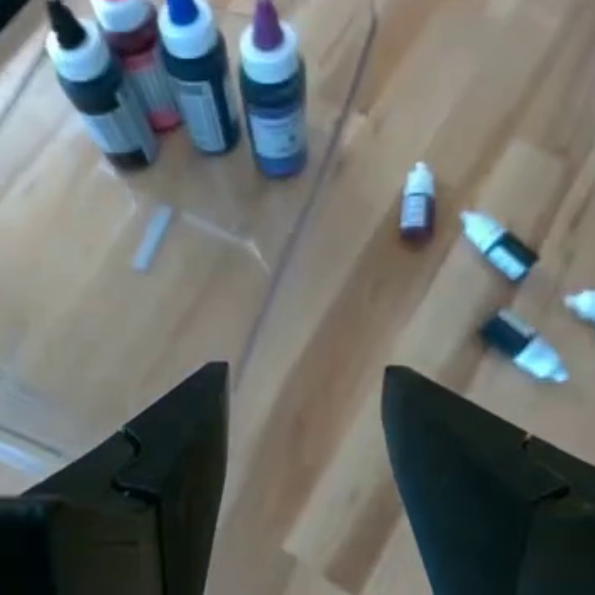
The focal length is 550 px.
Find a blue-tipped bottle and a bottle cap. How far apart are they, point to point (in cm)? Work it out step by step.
Blue-tipped bottle: pixel (191, 41), depth ≈ 27.2 cm
Bottle cap: pixel (270, 59), depth ≈ 25.8 cm
Gap across the image ≈ 4.3 cm
Depth gap = 27.2 - 25.8 = 1.4 cm
Straight-line distance = sqrt(gap across the image^2 + depth gap^2) = sqrt(4.3^2 + 1.4^2) = 4.5 cm
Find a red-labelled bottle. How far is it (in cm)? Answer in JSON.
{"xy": [129, 42], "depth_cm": 29.4}
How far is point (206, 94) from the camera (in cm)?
30.4
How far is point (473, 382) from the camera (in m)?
0.299
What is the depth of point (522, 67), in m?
0.366
